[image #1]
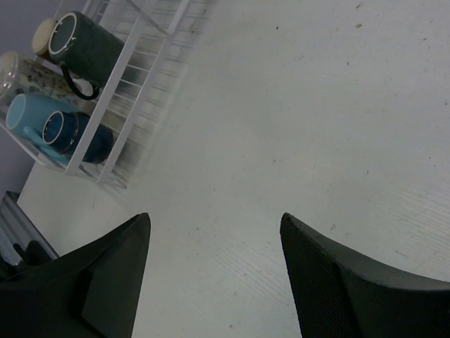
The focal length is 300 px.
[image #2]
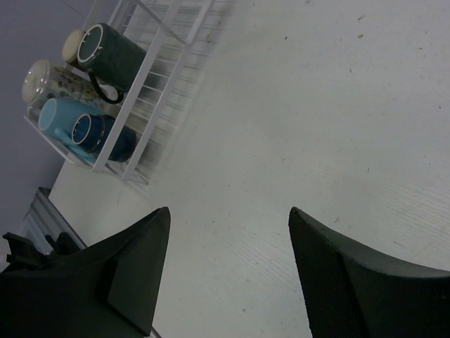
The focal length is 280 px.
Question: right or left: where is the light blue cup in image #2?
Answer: Left.

